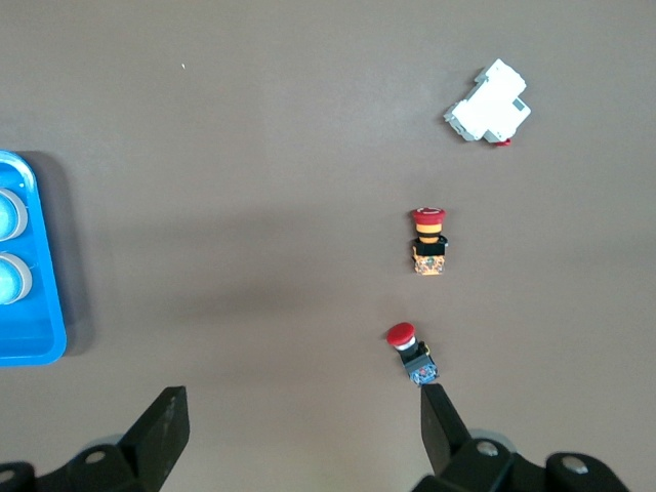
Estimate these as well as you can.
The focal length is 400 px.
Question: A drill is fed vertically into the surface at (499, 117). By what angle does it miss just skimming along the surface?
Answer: 89 degrees

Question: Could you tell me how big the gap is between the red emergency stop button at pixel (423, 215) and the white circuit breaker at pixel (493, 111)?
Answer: 3 inches

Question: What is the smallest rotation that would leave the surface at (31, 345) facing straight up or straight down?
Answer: 61 degrees

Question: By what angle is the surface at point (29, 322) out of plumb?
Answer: 88 degrees

